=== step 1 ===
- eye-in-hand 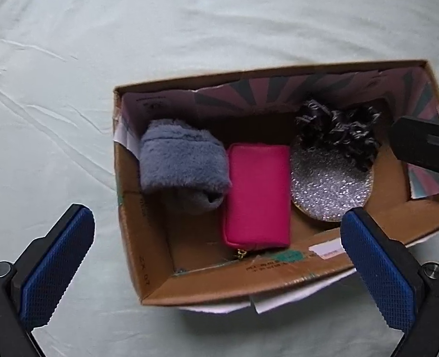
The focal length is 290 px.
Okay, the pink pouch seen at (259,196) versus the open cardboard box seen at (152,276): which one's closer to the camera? The open cardboard box.
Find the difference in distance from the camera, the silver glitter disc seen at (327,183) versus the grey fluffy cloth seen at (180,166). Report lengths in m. About 0.070m.
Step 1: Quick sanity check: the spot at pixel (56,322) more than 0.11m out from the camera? Yes.
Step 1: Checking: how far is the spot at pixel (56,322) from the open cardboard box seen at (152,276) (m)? About 0.166m.
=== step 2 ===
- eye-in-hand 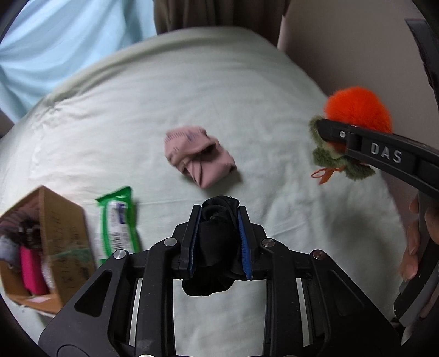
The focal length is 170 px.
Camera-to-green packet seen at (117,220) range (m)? About 0.179m.
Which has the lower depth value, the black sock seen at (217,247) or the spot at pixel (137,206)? The black sock seen at (217,247).
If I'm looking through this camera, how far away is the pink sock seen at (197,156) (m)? About 0.210m.
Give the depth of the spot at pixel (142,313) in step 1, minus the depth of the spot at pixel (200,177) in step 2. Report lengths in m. 0.073m.
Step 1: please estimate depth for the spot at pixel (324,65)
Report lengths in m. About 0.219m.
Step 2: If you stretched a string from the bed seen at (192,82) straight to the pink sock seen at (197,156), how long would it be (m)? About 0.206m.
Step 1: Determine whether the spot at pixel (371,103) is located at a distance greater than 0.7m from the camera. No.
